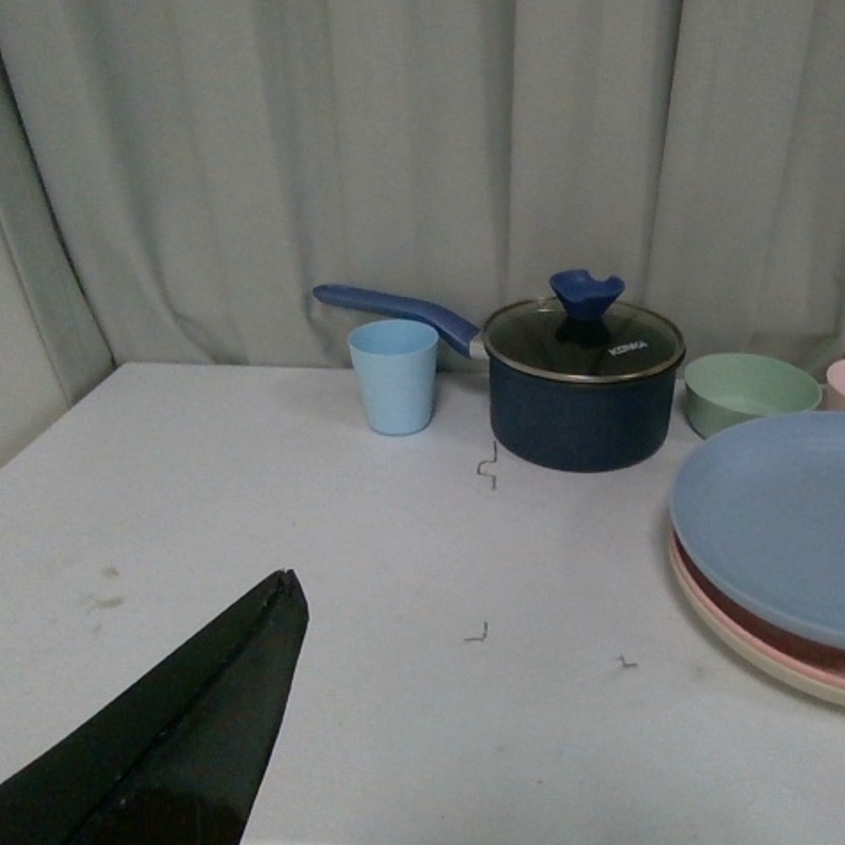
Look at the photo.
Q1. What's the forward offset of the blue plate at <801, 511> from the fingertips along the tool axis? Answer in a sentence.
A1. Only counting the approach direction, the blue plate at <801, 511> is forward of the fingertip plane by 0.325m.

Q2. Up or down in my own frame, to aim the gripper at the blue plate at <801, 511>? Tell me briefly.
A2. Go down.

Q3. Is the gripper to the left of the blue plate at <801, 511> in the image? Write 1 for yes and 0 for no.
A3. 1

